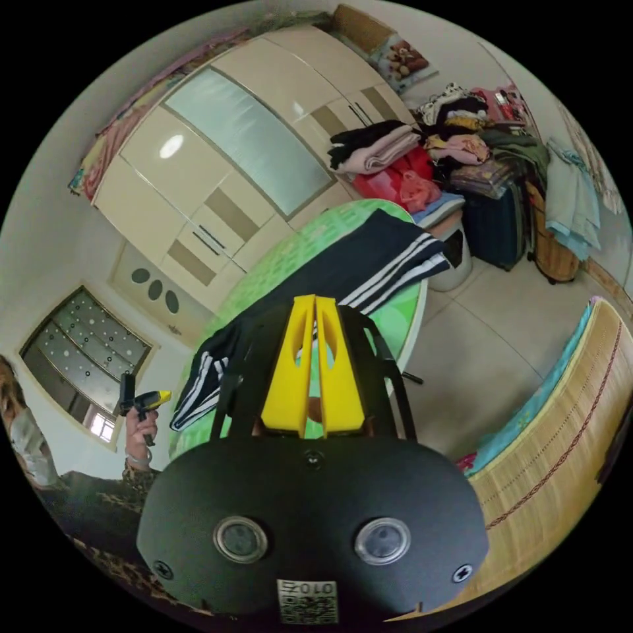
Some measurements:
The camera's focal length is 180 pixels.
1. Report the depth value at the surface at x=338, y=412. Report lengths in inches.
Approximately 2.5 in.
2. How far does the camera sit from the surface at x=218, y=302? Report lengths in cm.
It's about 137.5 cm away.
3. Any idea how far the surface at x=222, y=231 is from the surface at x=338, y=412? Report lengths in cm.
It comes to 137.0 cm.
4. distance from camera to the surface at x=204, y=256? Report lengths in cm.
Depth: 113.2 cm.
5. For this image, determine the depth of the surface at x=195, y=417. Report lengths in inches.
It's 14.1 in away.
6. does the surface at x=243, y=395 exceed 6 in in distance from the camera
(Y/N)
N.
